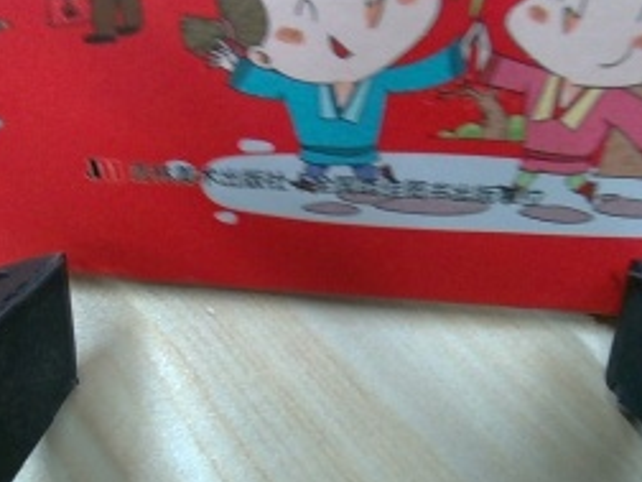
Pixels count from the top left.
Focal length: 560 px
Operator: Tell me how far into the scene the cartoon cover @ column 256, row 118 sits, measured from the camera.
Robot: 7.6 cm
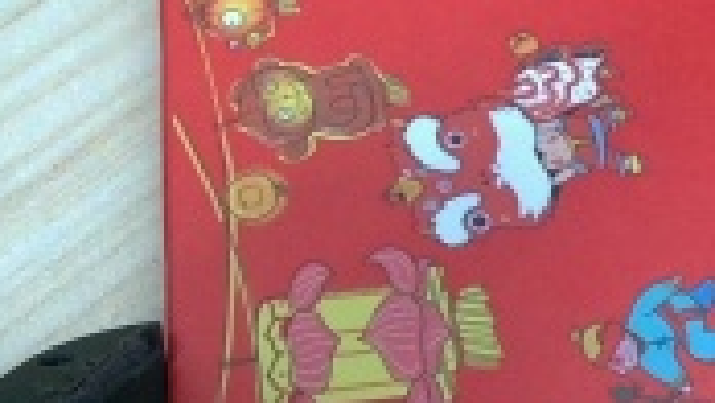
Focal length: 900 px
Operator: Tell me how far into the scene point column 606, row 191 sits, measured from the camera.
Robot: 9.2 cm
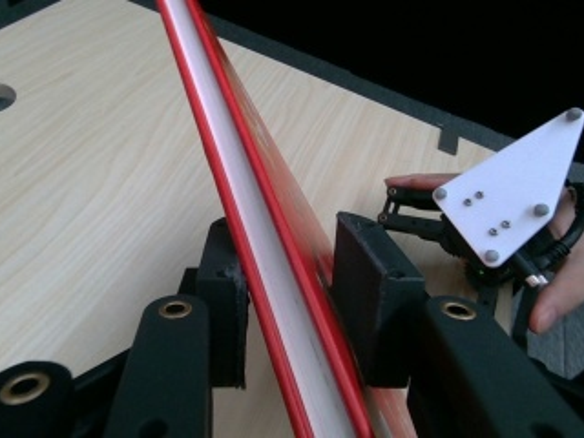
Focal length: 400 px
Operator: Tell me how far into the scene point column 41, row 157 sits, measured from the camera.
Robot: 33.1 cm
